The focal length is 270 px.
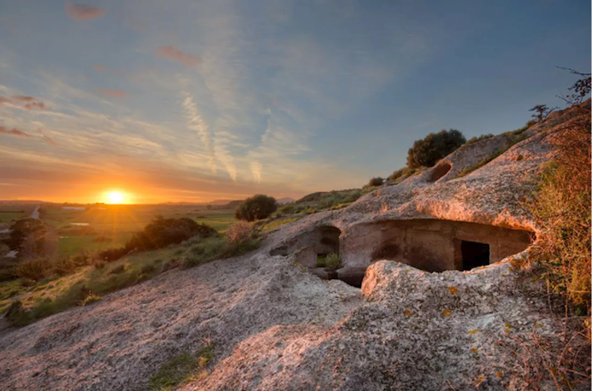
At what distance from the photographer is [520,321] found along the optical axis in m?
4.18

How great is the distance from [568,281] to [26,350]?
1553 cm

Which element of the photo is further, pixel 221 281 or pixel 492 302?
pixel 221 281

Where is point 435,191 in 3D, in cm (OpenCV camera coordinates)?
(579, -18, 1116)

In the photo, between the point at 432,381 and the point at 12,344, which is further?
the point at 12,344

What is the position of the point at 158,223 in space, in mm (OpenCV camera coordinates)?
(-14580, 3014, 28484)

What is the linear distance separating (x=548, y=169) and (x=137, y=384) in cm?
1170

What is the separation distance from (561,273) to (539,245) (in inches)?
41.7

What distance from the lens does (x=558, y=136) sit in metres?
5.85

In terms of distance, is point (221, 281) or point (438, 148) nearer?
point (221, 281)

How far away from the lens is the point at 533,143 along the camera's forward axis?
12203mm

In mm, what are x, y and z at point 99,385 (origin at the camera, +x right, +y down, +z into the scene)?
(-4530, 4370, 6188)

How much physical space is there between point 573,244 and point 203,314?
869 centimetres

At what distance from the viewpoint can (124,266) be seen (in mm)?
19719

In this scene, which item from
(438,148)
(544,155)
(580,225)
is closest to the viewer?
(580,225)

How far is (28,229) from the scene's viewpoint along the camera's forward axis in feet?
121

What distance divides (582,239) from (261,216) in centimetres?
3739

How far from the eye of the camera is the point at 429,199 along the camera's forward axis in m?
10.6

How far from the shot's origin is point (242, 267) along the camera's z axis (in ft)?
41.4

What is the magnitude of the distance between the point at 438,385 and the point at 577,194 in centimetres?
422

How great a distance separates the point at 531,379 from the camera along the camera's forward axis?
10.7 ft

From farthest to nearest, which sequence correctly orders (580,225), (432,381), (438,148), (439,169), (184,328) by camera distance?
(438,148) > (439,169) > (184,328) > (580,225) > (432,381)

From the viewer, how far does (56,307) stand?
578 inches
